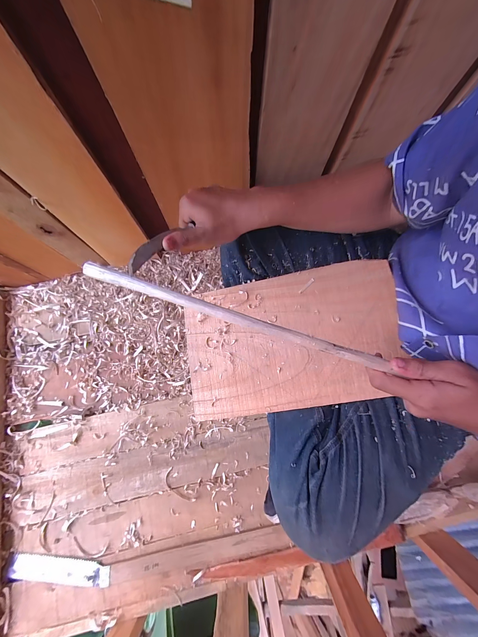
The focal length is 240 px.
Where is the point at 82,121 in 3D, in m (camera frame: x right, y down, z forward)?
(-0.190, -0.238, 0.285)

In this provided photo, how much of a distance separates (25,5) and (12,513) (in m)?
0.741

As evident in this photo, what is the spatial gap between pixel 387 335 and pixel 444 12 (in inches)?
14.02

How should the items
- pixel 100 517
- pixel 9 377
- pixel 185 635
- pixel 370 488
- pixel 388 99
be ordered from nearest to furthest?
pixel 370 488, pixel 388 99, pixel 100 517, pixel 9 377, pixel 185 635

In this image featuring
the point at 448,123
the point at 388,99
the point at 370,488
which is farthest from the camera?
the point at 388,99

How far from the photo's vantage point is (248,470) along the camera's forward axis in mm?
497

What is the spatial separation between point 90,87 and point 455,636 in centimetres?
214.2

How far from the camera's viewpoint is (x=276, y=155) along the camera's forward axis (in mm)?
384

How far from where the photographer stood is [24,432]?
49.7 cm

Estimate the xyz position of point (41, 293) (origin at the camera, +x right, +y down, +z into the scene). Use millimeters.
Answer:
(-466, -59, 556)

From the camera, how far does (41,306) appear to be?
0.548m

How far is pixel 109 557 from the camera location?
45.2cm

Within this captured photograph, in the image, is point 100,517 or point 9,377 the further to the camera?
point 9,377

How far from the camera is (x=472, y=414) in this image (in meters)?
0.221

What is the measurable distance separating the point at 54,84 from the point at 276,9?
0.769 feet

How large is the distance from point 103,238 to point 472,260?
0.556m

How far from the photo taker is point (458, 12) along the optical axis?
251mm

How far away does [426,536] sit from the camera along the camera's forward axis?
1.532ft

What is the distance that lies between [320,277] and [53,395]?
1.977ft

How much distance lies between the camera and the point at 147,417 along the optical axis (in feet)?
1.672

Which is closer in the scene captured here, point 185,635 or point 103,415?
point 103,415

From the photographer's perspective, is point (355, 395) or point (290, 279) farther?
point (290, 279)

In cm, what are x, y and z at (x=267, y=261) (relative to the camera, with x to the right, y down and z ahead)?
(4.6, -9.3, 38.5)
